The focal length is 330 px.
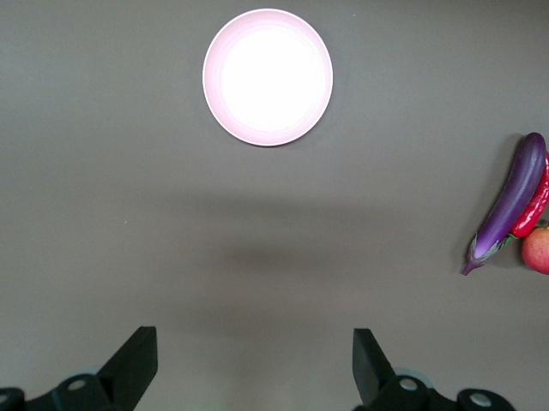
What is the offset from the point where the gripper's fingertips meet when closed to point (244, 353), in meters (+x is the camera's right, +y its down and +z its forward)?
(-0.051, 0.211, 0.462)

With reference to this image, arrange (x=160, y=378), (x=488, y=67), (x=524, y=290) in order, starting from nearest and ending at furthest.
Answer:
(x=488, y=67), (x=524, y=290), (x=160, y=378)

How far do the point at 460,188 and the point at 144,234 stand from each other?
0.547 metres

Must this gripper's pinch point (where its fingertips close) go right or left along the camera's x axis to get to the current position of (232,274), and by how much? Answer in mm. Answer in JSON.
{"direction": "left", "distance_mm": 69}

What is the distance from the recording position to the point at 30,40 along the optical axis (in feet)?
1.724

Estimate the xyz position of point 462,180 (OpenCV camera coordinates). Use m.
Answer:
(0.309, -0.048, 0.550)

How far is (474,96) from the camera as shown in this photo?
0.523 meters

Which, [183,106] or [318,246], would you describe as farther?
[318,246]

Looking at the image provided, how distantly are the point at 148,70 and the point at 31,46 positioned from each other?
0.627 ft

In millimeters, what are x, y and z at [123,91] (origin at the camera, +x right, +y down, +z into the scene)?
(-249, -192, 537)

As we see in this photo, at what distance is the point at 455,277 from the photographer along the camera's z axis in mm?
585

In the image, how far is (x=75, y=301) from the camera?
616mm

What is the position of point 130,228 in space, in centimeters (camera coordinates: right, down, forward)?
(-25.8, 3.4, 58.4)

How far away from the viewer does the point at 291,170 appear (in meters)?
0.555

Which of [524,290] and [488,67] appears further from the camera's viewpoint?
[524,290]

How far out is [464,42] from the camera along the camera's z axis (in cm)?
50.8

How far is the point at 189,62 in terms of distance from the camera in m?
0.525

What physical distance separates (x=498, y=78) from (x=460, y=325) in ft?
1.405

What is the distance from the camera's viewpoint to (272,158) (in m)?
0.552

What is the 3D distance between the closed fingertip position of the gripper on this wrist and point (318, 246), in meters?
0.424

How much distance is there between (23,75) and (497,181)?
79.8 cm

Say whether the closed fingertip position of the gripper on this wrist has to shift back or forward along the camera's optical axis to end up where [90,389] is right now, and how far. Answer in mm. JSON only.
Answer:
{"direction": "back", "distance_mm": 63}

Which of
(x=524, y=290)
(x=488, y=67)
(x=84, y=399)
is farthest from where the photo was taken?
(x=524, y=290)

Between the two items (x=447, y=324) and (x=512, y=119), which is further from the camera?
(x=447, y=324)

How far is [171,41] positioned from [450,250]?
578 millimetres

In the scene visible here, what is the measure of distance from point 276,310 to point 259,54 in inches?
17.18

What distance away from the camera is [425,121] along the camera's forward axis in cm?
53.3
